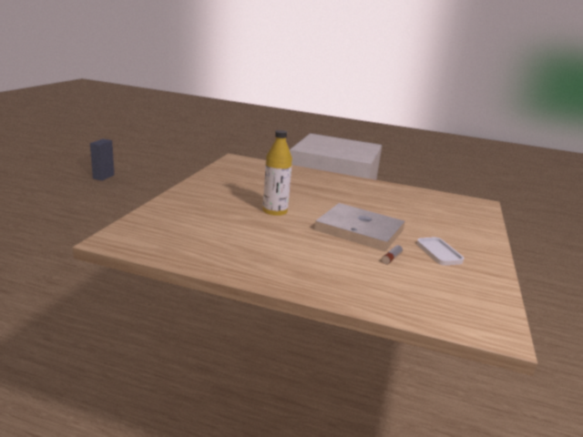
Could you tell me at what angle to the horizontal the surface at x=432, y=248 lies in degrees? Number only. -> 6
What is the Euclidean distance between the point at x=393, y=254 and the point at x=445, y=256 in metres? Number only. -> 0.14
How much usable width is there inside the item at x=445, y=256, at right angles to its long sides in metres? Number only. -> 0.06
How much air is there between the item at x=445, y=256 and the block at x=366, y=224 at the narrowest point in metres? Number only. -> 0.05
